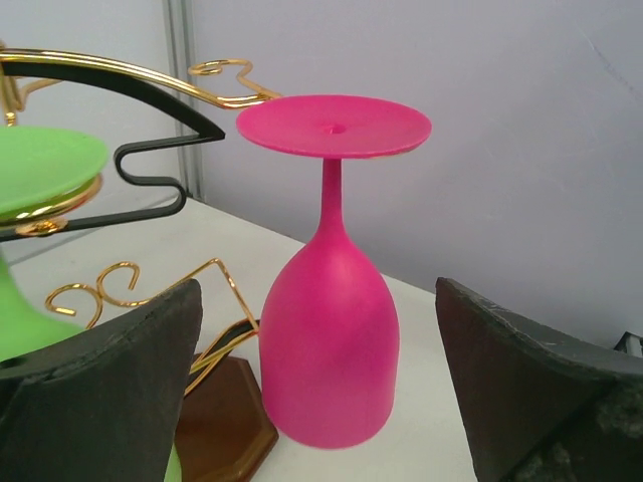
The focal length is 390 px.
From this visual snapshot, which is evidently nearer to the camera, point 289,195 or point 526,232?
point 526,232

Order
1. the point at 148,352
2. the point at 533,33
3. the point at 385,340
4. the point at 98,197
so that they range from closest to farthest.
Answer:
the point at 148,352 < the point at 385,340 < the point at 533,33 < the point at 98,197

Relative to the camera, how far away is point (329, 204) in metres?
0.174

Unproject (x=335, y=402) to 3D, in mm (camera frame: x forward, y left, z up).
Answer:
(194, -5, -80)

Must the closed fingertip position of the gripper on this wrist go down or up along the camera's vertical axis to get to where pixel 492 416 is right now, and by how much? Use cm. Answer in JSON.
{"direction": "down", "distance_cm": 2.7}

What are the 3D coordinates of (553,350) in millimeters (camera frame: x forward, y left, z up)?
(80, -47, -23)

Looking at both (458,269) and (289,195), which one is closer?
(458,269)

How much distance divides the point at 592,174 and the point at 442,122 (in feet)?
0.576

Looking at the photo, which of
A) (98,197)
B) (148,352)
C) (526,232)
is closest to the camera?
(148,352)

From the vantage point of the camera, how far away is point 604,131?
1.331ft

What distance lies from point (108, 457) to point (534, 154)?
487mm

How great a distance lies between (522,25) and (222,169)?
499mm

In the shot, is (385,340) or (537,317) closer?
(385,340)

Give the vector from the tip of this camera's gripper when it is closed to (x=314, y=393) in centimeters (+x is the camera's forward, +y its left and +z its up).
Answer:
(4.3, 0.2, -5.6)

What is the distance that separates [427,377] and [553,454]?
0.347m

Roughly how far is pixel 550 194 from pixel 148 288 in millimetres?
497

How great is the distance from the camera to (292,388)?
196 millimetres

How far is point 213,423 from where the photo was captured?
0.323 m

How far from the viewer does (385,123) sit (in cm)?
15.2

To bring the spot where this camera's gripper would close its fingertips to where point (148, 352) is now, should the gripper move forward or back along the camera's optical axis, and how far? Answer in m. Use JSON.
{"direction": "back", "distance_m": 0.047}

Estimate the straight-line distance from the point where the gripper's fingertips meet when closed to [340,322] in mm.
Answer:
36

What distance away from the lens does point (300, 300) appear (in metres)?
0.183

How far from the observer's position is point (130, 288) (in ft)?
1.518

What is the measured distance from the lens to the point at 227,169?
693mm

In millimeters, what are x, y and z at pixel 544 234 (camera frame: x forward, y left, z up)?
(476, -269, 9)

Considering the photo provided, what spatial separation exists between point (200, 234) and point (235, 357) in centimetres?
26.9

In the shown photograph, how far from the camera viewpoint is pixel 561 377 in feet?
0.236
